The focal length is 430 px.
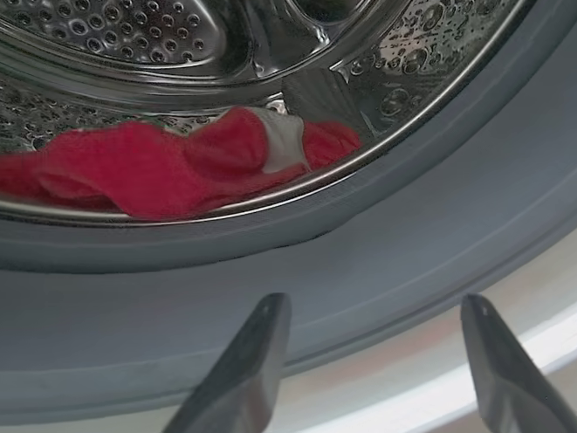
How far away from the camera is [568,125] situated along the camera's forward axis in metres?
0.11

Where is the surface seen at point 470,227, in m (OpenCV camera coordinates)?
(0.060, 0.004, 0.133)

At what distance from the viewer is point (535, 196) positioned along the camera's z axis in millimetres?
118

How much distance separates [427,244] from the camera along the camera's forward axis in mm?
143

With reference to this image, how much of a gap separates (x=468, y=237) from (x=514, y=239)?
0.049 ft

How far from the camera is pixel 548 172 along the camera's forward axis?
0.383 ft

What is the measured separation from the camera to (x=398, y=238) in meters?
0.16

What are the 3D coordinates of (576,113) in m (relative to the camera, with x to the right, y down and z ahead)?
(0.084, -0.031, 0.112)

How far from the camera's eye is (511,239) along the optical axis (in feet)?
0.40

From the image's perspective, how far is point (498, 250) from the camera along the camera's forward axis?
0.12m

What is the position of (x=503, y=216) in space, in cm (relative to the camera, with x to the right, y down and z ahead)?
(6.8, 0.0, 12.5)

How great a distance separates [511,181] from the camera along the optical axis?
0.420 ft

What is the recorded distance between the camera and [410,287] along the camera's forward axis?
14.2 centimetres
